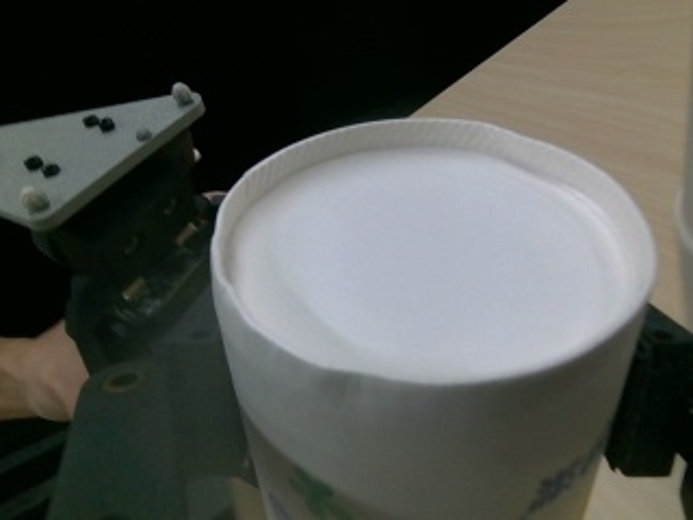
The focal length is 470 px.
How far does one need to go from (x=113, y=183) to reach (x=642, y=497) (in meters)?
0.220

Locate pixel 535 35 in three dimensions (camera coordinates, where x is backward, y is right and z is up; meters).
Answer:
(-0.496, 0.204, 0.241)

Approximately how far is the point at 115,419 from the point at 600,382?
0.210 feet

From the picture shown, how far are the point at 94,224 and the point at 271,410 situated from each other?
0.358 ft

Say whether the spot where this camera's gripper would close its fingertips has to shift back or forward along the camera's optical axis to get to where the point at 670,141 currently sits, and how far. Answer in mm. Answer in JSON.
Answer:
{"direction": "forward", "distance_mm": 180}

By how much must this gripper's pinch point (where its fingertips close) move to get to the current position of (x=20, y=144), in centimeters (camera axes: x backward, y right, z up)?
(-3.7, -11.4, 4.2)

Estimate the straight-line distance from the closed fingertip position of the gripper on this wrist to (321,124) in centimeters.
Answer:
77.8

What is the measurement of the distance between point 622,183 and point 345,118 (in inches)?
24.94

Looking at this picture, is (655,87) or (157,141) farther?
(655,87)

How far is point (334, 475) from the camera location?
6.4 cm

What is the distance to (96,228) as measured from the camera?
146 mm

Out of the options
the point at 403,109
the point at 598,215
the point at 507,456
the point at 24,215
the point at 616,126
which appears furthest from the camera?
the point at 403,109

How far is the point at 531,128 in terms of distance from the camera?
1.240 ft

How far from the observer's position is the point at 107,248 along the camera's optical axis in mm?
147

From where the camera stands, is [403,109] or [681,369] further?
[403,109]

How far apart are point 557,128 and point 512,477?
14.02 inches

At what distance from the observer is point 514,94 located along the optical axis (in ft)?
1.418

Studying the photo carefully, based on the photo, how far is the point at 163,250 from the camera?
172 millimetres

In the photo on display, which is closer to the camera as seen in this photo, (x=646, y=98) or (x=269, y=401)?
(x=269, y=401)

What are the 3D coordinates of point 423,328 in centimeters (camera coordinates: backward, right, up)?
(-6.7, 1.1, -1.0)

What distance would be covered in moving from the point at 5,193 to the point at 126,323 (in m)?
0.052

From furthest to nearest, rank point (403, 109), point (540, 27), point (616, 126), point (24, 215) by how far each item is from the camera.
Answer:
point (403, 109) → point (540, 27) → point (616, 126) → point (24, 215)

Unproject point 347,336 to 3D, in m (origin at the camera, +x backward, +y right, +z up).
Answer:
(-0.067, 0.000, -0.011)

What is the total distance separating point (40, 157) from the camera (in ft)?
0.475

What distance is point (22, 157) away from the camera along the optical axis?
0.145 metres

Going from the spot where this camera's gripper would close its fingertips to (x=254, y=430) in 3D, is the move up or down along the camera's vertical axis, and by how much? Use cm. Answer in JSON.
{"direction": "down", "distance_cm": 1.9}

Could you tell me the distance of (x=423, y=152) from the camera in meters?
0.110
